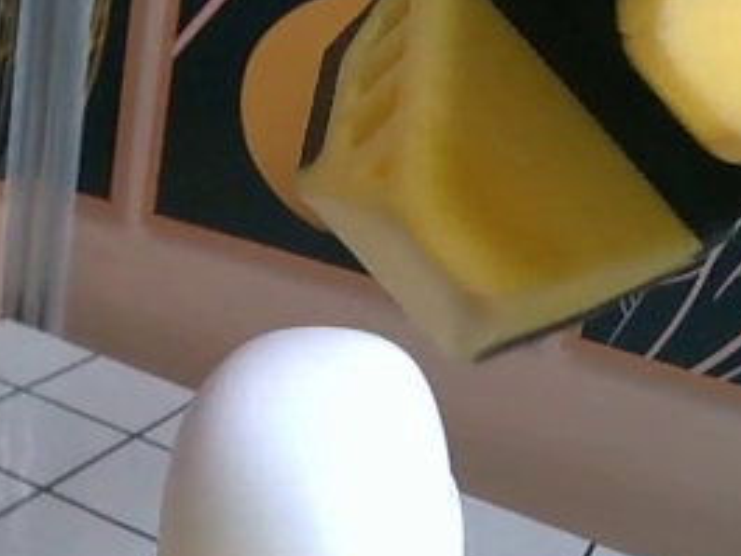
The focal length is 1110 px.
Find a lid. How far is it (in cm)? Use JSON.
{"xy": [308, 501], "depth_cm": 7.0}
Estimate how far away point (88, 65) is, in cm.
89.2
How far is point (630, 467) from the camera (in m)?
0.77
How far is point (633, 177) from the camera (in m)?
0.15
